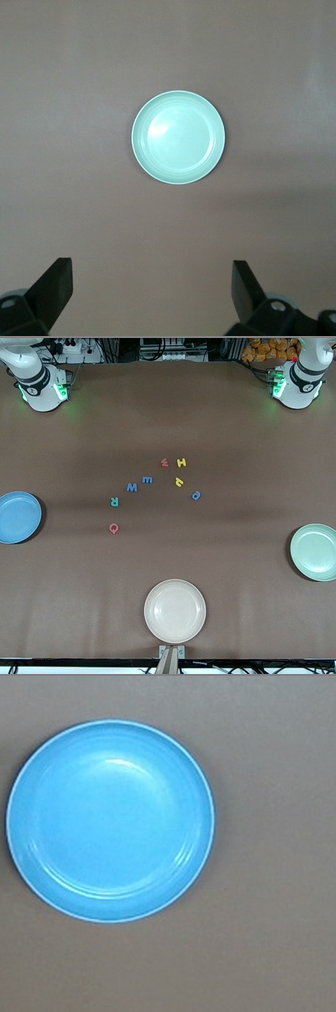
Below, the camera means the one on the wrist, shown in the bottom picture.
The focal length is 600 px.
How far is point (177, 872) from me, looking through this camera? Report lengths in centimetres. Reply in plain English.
The depth is 60.1 cm.
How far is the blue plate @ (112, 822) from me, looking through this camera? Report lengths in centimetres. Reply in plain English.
The depth is 58.6 cm.
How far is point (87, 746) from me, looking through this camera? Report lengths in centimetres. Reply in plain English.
The depth is 56.3 cm.
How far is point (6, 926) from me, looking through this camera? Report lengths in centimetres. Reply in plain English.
The depth is 60.3 cm.
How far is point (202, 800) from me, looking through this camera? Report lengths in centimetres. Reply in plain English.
The depth is 58.4 cm.
